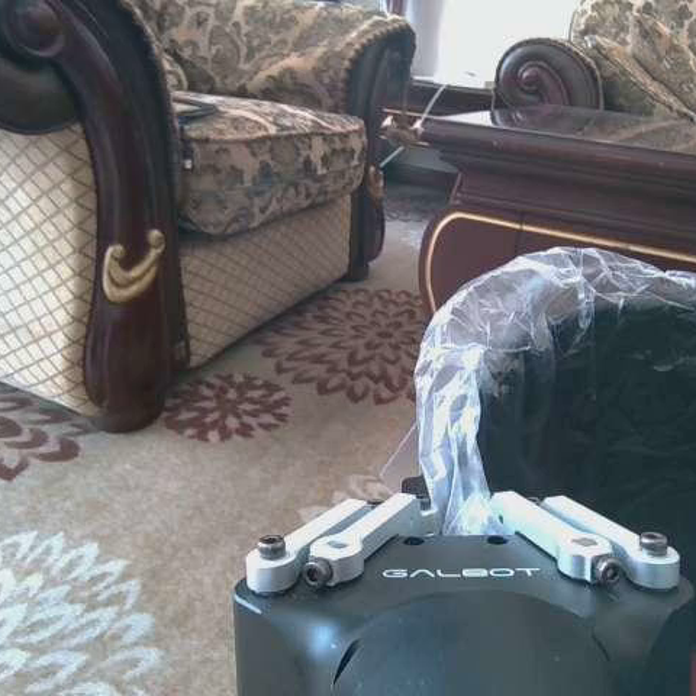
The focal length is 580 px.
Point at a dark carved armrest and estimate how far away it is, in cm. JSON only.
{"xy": [541, 71], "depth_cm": 170.8}
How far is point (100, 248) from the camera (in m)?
0.78
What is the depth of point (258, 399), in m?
1.05
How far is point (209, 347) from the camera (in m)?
1.06
